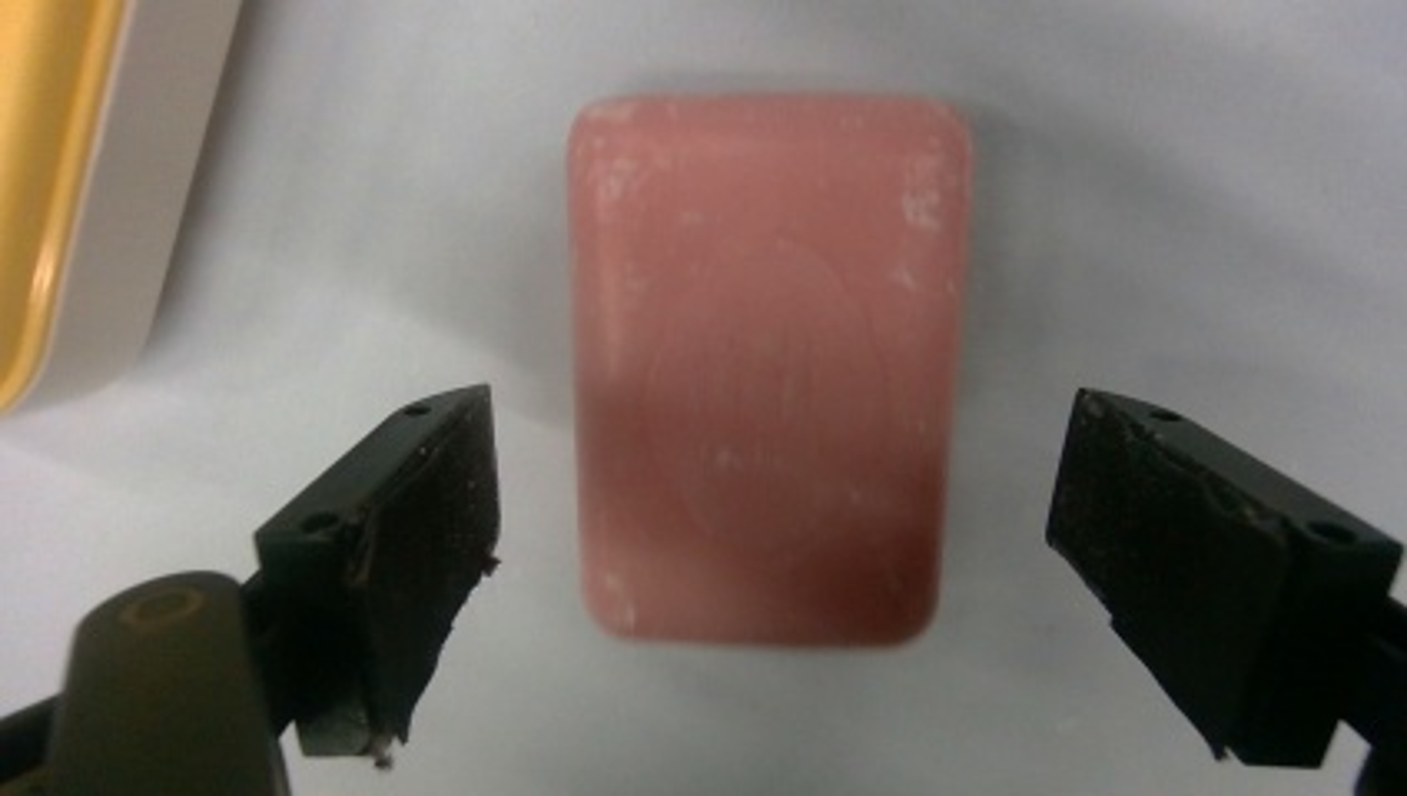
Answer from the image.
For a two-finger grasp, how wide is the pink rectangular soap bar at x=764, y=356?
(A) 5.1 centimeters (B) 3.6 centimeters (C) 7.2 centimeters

A

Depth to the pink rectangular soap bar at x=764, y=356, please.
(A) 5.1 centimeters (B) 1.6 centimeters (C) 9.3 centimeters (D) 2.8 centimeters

C

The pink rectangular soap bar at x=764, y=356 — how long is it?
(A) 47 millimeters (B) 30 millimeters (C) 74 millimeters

C

